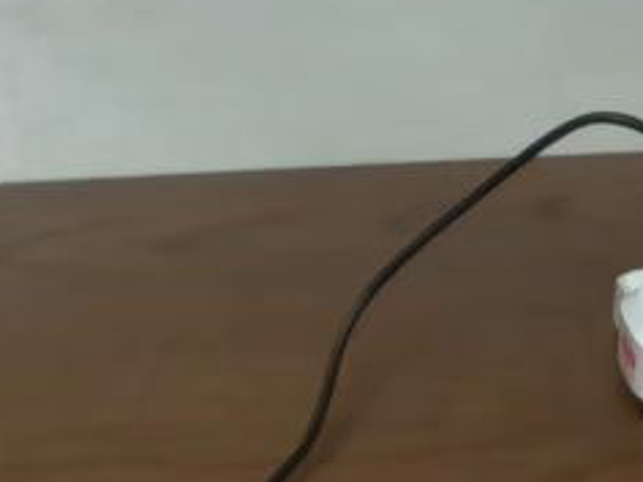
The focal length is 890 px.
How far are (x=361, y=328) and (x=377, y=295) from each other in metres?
0.031

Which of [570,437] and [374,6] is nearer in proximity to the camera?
[570,437]

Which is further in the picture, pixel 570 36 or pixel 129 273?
pixel 570 36

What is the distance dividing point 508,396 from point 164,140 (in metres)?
0.338

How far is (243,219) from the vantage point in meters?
0.570

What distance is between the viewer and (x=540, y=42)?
577 millimetres

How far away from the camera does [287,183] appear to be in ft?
2.008

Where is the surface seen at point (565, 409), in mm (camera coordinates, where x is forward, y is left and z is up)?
(366, -105, -72)

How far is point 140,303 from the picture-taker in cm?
48.9

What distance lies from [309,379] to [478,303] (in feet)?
0.330

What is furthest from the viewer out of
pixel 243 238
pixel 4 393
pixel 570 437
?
pixel 243 238

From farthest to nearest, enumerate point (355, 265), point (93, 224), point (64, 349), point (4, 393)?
point (93, 224)
point (355, 265)
point (64, 349)
point (4, 393)

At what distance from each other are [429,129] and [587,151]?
112mm

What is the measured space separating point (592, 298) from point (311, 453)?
0.173 metres

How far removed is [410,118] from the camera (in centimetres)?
60.8

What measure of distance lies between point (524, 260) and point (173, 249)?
0.208 m

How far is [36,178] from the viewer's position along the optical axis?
2.123ft

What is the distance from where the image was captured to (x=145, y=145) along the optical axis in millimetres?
631

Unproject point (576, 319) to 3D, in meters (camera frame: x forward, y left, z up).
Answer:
(0.426, -0.127, -0.039)

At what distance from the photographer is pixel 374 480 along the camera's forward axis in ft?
1.129

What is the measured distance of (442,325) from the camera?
0.436 m

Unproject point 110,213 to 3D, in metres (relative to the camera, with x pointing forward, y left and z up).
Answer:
(0.595, 0.134, 0.017)

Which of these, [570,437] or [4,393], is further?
[4,393]
